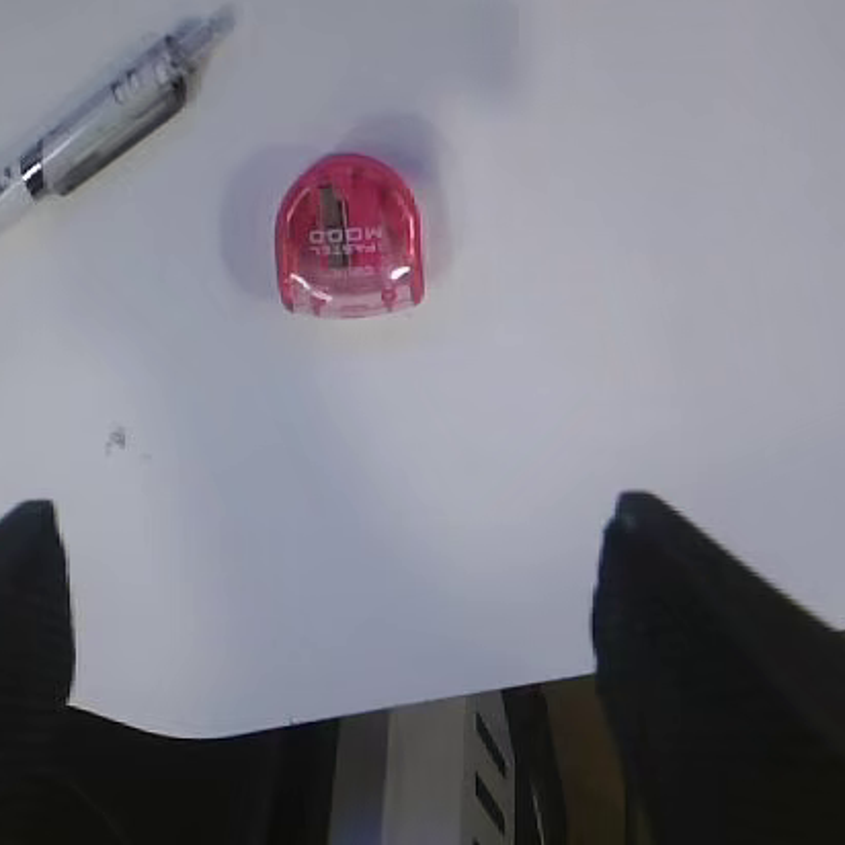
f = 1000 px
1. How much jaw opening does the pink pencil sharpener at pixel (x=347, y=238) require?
I'd say 3.6 cm.
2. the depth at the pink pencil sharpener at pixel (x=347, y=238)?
The pink pencil sharpener at pixel (x=347, y=238) sits about 24.3 cm away.
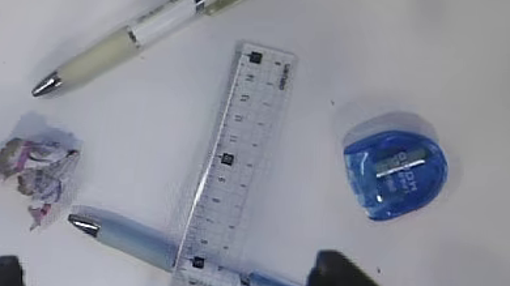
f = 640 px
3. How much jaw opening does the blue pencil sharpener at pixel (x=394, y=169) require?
I'd say 4.2 cm.
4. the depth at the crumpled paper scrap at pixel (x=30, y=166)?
The crumpled paper scrap at pixel (x=30, y=166) sits about 28.8 cm away.
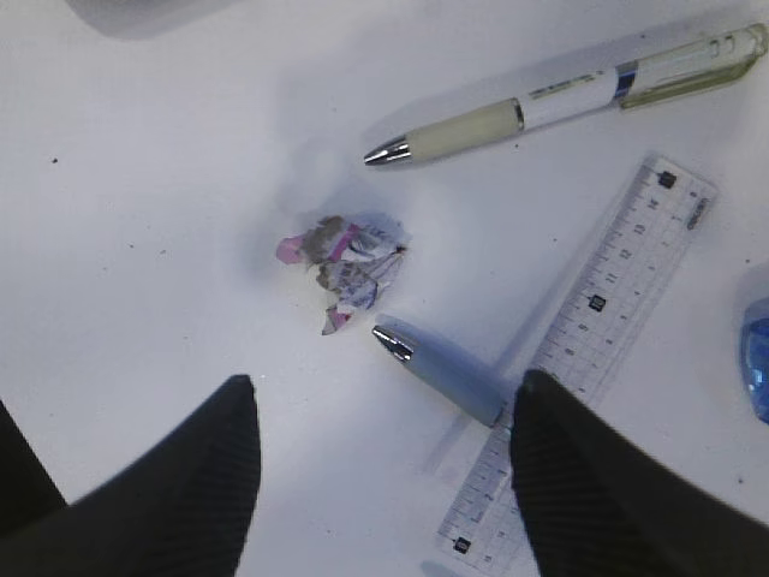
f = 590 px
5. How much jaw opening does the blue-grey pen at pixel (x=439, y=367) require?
I'd say 1.3 cm.
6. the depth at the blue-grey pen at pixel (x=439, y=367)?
The blue-grey pen at pixel (x=439, y=367) sits about 21.4 cm away.
